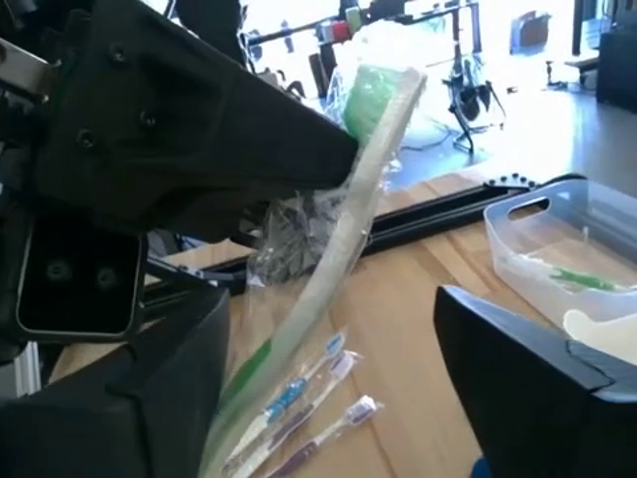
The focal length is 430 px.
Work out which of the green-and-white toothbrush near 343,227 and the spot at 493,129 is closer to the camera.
The green-and-white toothbrush near 343,227.
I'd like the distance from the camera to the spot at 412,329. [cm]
About 48.9 centimetres.
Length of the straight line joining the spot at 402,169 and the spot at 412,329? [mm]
About 2597 millimetres.
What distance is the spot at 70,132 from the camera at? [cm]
About 10.7 centimetres.
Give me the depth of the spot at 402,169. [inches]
About 117.2 inches.
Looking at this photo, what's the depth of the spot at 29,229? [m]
About 0.133 metres.
